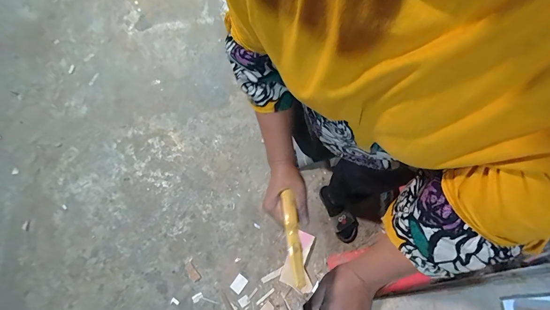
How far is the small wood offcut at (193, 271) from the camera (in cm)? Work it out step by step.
Endpoints: (186, 263), (198, 280)
Physical span ≈ 9.0 cm
Span in pixels = √((198 - 186)² + (280 - 263)²) = 21 px
Focal length ≈ 280 px
Depth = focal length · physical span / span in pixels = 280 · 9.0 / 21 = 120.0 cm
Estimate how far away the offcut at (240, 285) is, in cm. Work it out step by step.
Endpoints: (244, 276), (233, 291)
Physical span ≈ 7.5 cm
Span in pixels = √((244 - 233)² + (291 - 276)²) = 19 px
Depth = focal length · physical span / span in pixels = 280 · 7.5 / 19 = 110.5 cm
